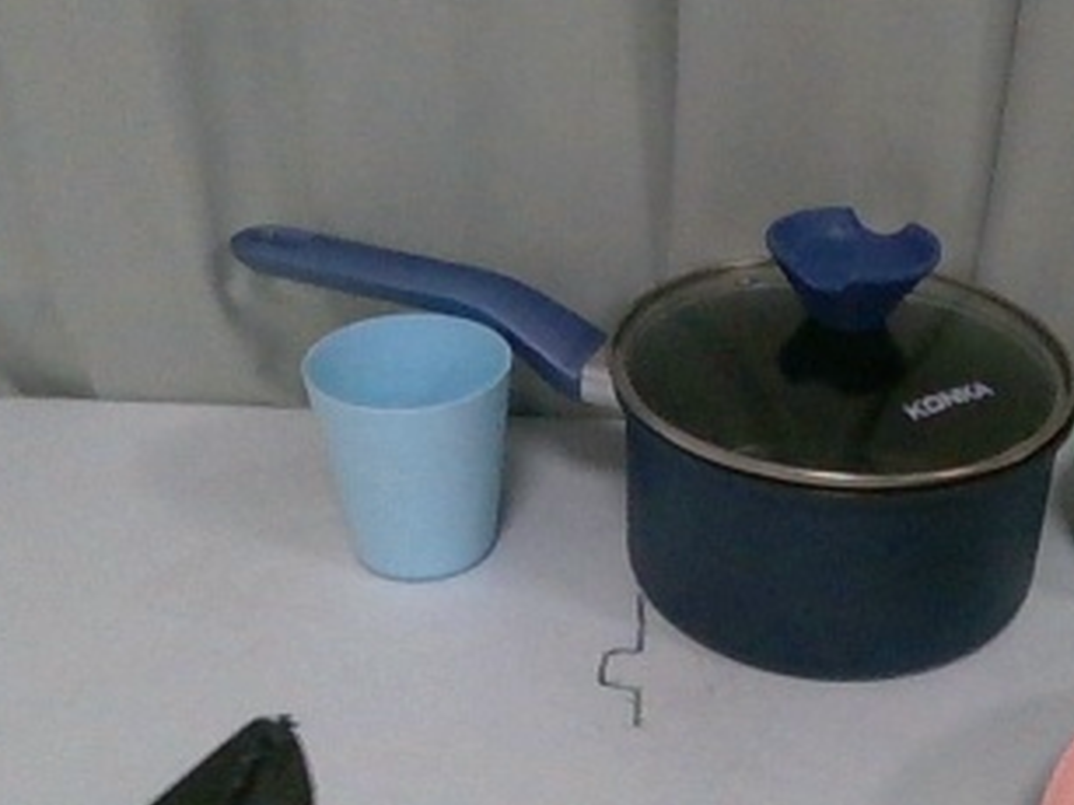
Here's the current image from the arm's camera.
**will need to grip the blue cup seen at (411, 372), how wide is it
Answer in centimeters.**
6.3 centimeters

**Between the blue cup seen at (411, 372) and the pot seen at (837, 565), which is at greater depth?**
the blue cup

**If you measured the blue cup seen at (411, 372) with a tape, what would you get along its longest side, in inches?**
4.0 inches

